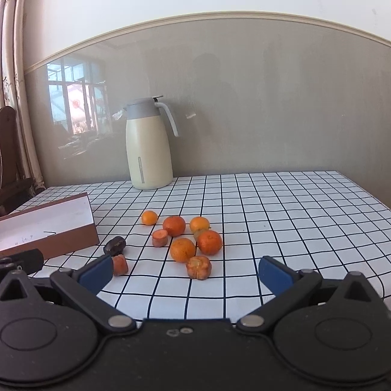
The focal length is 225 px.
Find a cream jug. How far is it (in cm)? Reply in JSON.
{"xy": [149, 144], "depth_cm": 61.8}
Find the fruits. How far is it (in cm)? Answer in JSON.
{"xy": [183, 250], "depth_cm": 33.1}
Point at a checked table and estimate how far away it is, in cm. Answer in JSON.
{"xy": [298, 217], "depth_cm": 42.9}
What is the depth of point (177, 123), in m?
0.711
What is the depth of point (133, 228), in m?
0.463
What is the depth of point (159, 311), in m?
0.257
